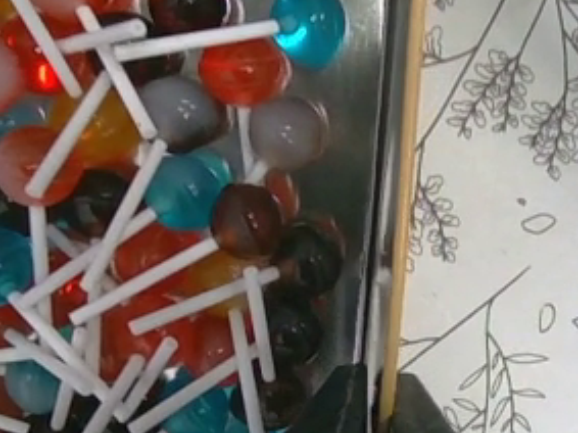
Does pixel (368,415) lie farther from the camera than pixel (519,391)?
nope
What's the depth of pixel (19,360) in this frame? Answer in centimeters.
Maybe 14.8 centimeters.
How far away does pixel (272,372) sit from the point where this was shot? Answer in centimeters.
About 14.5 centimeters from the camera.
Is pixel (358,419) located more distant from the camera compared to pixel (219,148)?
nope
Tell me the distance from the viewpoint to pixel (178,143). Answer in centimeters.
I'd estimate 14.6 centimeters.
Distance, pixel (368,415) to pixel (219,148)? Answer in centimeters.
About 5.6 centimeters.
